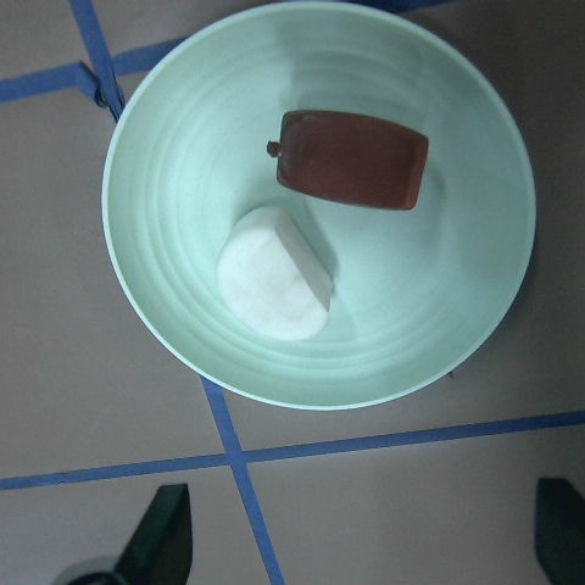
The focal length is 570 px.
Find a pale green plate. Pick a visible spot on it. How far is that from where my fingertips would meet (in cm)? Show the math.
Where the fingertips would meet: pixel (359, 497), depth ≈ 16.0 cm
Pale green plate: pixel (429, 274), depth ≈ 28.5 cm
Ahead = object depth - fingertip depth = 28.5 - 16.0 = 12.5 cm
Right of the fingertips ≈ 4.5 cm
Down from the fingertips ≈ -6.7 cm
Total distance = √(ahead² + right² + down²) = √(12.5² + 4.5² + (-6.7)²) = 14.9 cm
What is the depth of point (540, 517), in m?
0.14
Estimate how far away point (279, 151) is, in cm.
23.4
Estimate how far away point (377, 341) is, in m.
0.30
